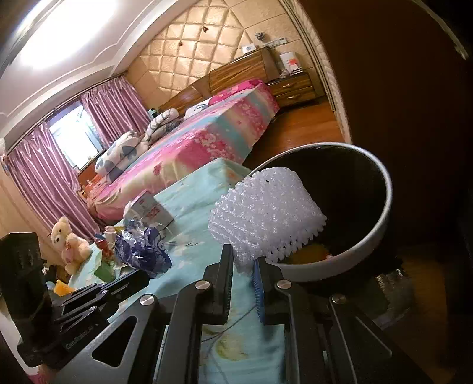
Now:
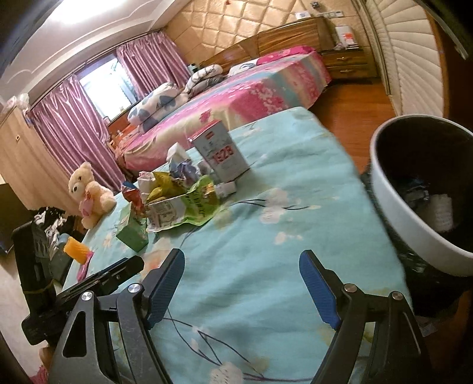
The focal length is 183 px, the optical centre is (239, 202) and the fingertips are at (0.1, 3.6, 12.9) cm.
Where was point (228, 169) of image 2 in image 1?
[159, 221]
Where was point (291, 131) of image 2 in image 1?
[205, 185]
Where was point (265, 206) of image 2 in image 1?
[176, 245]
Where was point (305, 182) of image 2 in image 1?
[199, 227]
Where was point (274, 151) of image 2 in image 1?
[187, 205]
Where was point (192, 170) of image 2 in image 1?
[136, 225]
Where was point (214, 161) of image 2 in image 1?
[148, 218]
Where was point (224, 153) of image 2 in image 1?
[154, 212]
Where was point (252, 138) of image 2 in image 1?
[180, 193]
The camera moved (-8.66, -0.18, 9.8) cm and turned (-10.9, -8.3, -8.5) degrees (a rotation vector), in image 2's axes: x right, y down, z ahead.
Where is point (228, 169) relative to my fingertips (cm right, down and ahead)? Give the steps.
Same point in image 1: (159, 221)
Lens distortion: too large to triangulate
Estimated depth ≈ 22.7 cm
Right of the camera = (x - centre x) × depth / focal length = (228 - 239) × 22.7 / 183 = -1.4 cm
Down from the camera = (y - centre y) × depth / focal length = (169 - 202) × 22.7 / 183 = -4.1 cm
Offset = (right, down, depth) - fingertips = (-1.4, -4.1, 22.7) - (0.1, 3.6, 12.9) = (-1.5, -7.7, 9.8) cm
If I closed now, would that point be between the fingertips? no
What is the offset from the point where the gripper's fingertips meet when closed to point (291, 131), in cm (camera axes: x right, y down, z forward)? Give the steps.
Same point in image 1: (205, 185)
Lens distortion: too large to triangulate
Estimated depth ≈ 25.3 cm
Right of the camera ≈ 7.8 cm
Down from the camera ≈ -10.7 cm
Offset = (right, down, depth) - fingertips = (7.8, -10.7, 25.3) - (0.1, 3.6, 12.9) = (7.7, -14.3, 12.4) cm
If I closed now, would that point be between the fingertips? no
